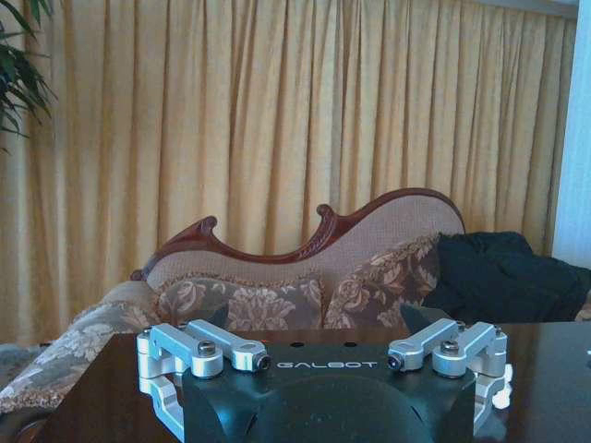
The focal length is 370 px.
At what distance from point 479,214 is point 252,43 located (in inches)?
75.55

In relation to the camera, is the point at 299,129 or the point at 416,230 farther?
the point at 299,129

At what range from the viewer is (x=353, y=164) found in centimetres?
239.0

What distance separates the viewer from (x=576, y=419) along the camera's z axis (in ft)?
1.30

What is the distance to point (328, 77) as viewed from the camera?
2.25 meters

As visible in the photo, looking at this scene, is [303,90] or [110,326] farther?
[303,90]

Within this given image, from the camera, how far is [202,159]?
2.19 metres

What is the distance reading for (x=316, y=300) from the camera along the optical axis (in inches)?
62.86

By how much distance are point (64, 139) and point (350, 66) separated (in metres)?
1.75

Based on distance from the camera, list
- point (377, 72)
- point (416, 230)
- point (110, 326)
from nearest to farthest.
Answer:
point (110, 326), point (416, 230), point (377, 72)

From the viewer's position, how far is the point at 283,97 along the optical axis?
2243 millimetres

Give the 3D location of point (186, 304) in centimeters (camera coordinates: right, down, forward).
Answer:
(-42.6, 30.4, 140.8)

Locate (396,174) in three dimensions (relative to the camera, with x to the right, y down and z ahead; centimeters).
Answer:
(67.3, -34.5, 246.3)

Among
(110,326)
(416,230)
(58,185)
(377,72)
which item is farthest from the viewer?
(377,72)

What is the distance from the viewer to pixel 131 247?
2162 mm

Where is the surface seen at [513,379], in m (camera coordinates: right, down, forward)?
(0.281, 0.200, 0.468)

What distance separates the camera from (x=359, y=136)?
7.782ft

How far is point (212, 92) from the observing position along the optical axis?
2.14 metres

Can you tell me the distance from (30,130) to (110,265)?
849 mm

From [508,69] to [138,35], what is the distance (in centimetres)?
243.0

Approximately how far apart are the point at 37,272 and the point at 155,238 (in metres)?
0.66

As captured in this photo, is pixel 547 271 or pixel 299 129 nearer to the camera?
pixel 547 271

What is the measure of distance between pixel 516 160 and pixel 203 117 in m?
2.21
